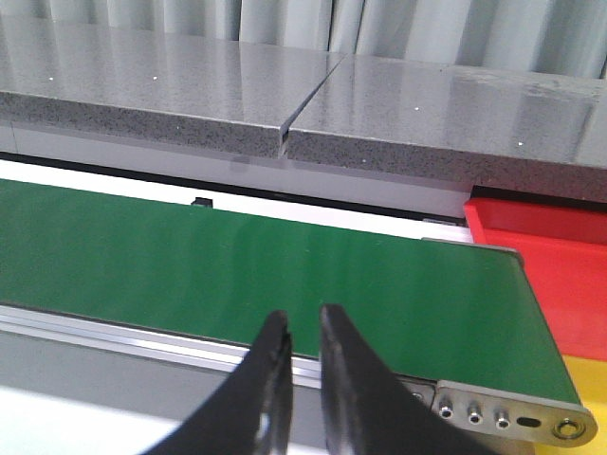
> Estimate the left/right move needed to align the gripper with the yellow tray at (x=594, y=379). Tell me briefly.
8.0 inches to the right, roughly.
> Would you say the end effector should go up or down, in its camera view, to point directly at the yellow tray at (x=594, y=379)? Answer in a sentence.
Shift down.
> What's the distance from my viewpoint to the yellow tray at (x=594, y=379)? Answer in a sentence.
The depth is 13.0 inches.
